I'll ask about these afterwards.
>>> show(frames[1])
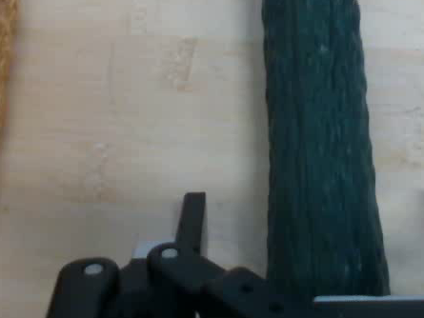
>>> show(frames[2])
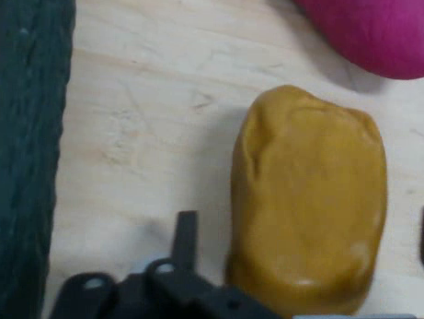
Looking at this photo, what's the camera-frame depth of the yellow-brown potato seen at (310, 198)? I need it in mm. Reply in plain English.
In this image, the depth of the yellow-brown potato seen at (310, 198) is roughly 197 mm.
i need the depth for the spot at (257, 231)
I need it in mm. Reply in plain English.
Measured from the camera, the spot at (257, 231) is 190 mm away.
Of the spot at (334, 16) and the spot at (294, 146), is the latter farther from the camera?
no
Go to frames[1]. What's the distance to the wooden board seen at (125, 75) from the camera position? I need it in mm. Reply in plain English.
The camera sees the wooden board seen at (125, 75) at a depth of 236 mm.
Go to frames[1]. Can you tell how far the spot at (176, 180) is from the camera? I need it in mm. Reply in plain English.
The camera depth at the spot at (176, 180) is 220 mm.
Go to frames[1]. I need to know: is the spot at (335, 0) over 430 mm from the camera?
no
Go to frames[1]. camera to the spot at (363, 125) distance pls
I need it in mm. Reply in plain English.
Relative to the camera, the spot at (363, 125) sits at a depth of 188 mm.
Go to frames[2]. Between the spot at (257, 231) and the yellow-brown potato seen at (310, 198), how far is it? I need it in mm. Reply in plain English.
The yellow-brown potato seen at (310, 198) and the spot at (257, 231) are 23 mm apart.
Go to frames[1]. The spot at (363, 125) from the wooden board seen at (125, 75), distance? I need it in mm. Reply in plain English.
As the crow flies, the spot at (363, 125) to the wooden board seen at (125, 75) is 100 mm.
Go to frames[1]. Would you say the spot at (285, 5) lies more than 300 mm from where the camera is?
no
